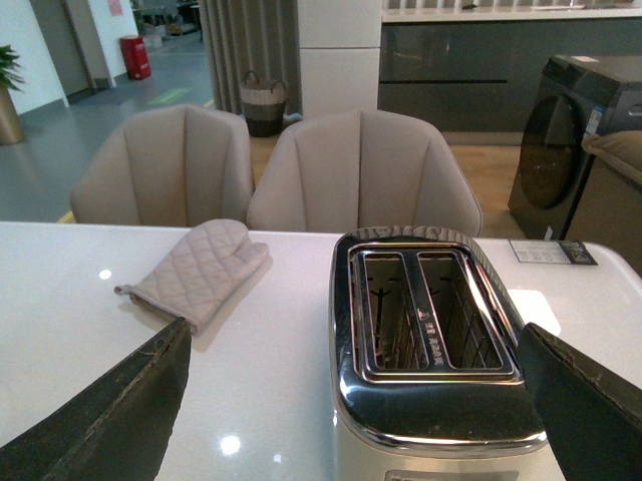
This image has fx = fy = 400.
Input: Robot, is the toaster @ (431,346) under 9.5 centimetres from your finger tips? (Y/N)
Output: N
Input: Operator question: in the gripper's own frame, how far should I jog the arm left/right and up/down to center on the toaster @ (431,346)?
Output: 7.6 centimetres to the right, then 14.8 centimetres down
